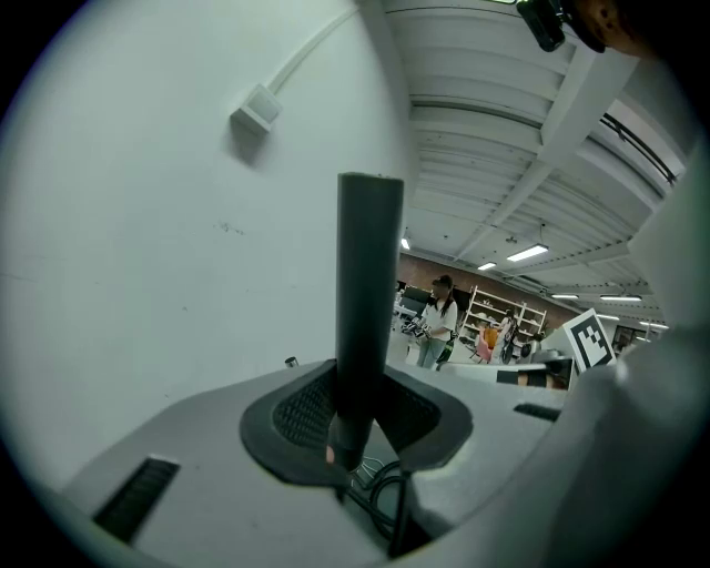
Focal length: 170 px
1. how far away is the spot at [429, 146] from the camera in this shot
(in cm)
150.5 cm
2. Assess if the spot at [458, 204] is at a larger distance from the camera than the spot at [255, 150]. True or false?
true
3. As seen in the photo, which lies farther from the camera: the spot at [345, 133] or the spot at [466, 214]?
the spot at [466, 214]
